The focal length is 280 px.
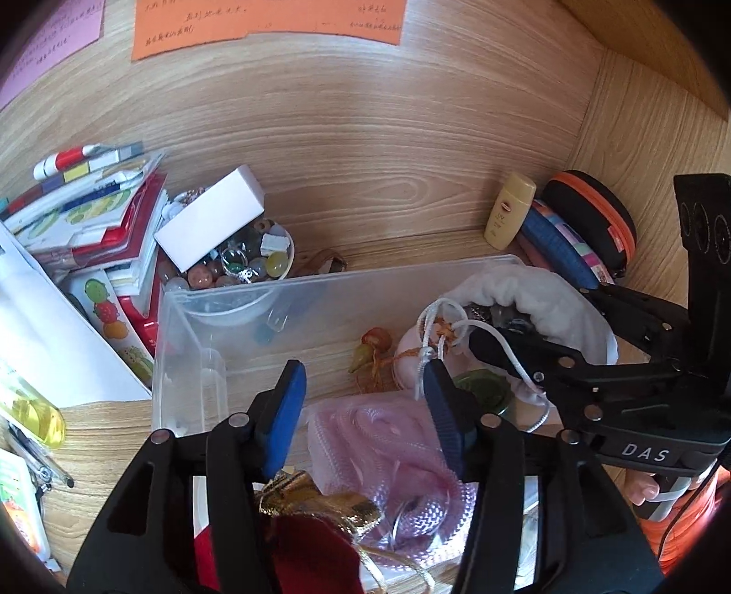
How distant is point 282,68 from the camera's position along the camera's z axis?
14.9 centimetres

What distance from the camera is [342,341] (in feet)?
0.711

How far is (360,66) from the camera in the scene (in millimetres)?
168

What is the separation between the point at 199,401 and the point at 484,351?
0.165m

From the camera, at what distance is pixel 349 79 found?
17.4cm

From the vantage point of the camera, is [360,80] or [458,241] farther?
[458,241]

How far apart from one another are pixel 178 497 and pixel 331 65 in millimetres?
257

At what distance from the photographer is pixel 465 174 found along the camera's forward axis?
0.948ft

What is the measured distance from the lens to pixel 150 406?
0.501 ft

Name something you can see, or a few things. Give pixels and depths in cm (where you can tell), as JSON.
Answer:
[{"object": "red pouch", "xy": [311, 558]}, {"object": "bead bowl", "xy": [256, 270], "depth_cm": 18.4}, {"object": "pink mesh bag", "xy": [393, 448]}]

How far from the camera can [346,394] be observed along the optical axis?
0.623ft

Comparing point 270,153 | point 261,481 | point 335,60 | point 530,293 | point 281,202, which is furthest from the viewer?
point 281,202

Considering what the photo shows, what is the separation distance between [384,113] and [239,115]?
0.400 ft

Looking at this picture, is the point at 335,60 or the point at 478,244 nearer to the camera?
the point at 335,60

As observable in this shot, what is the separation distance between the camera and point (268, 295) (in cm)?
16.7

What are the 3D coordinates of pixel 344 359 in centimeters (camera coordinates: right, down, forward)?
(-1.6, 4.9, 20.8)

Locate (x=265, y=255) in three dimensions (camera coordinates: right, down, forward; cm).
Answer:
(-7.2, -2.9, 19.1)

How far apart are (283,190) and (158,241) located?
121 millimetres
